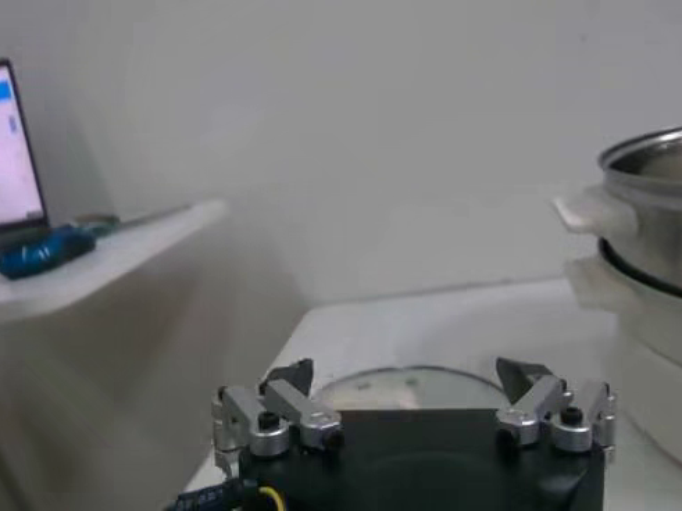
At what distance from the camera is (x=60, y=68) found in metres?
0.75

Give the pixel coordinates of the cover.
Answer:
(392, 393)

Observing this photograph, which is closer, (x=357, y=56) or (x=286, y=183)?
(x=357, y=56)

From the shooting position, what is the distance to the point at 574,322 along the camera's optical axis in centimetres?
53.7

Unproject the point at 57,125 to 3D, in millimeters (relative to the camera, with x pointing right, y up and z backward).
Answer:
(-459, 211, -783)

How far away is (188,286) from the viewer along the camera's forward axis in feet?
2.71

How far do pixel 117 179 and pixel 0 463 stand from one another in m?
0.75

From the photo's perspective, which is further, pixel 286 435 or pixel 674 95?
pixel 674 95

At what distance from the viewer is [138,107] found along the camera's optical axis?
2.422 ft

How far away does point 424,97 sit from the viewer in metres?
0.63

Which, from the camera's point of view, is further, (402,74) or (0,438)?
(0,438)

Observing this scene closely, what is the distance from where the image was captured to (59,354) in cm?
93.9

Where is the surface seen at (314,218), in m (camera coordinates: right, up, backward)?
(-0.040, 0.058, -0.732)

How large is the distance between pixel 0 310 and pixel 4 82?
46.6 cm

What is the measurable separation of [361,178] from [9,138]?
1.676ft

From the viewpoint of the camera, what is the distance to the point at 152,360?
0.90 meters

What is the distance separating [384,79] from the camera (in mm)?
631

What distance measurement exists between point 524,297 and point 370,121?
0.34 m
